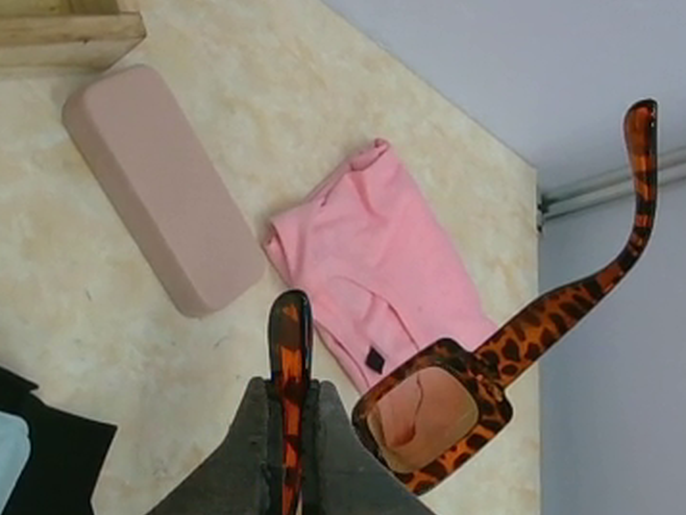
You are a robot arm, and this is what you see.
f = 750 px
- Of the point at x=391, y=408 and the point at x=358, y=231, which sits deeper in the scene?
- The point at x=358, y=231
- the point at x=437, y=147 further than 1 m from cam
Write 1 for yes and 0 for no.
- 0
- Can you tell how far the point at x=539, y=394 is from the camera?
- 0.807 m
